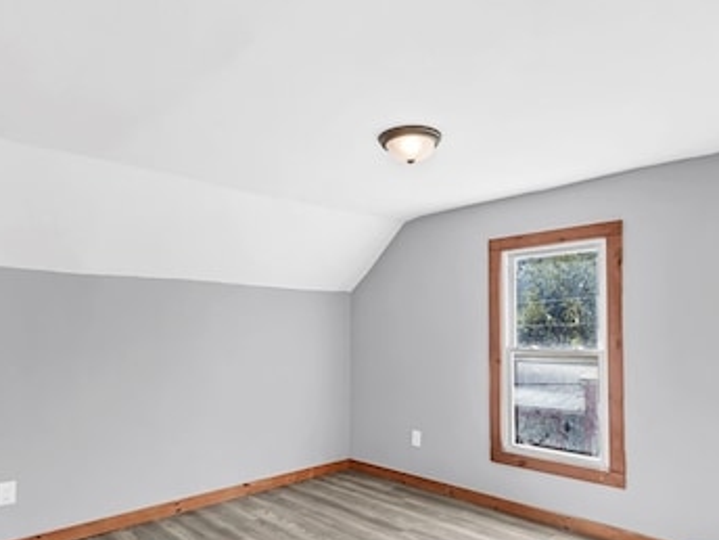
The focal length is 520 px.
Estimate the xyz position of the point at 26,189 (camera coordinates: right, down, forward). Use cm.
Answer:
(-174, -40, 289)

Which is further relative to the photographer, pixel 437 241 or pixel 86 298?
pixel 437 241

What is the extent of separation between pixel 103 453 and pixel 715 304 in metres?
3.73

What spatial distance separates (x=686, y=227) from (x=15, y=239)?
3712mm

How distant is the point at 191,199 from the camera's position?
11.1 feet

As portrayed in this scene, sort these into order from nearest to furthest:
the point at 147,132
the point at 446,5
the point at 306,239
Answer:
the point at 446,5 < the point at 147,132 < the point at 306,239

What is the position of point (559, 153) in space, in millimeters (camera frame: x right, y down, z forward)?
(1073, -599, 2784)

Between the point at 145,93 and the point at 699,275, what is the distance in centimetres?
283

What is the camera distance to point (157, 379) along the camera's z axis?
11.8 ft

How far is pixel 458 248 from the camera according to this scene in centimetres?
395

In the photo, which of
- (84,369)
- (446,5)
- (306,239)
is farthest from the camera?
(306,239)

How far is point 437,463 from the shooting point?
3898 millimetres

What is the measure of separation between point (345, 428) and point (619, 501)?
248cm

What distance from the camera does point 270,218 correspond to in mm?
3782

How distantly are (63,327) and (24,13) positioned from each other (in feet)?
6.83

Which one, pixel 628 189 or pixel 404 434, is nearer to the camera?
pixel 628 189

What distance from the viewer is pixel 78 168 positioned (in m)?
2.94

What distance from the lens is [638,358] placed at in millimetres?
2881

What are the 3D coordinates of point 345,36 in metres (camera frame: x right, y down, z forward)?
(-0.04, -0.74, 1.78)

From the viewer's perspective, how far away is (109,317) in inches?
136

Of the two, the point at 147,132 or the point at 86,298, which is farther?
the point at 86,298

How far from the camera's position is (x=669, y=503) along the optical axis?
8.67ft

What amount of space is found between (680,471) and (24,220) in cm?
385
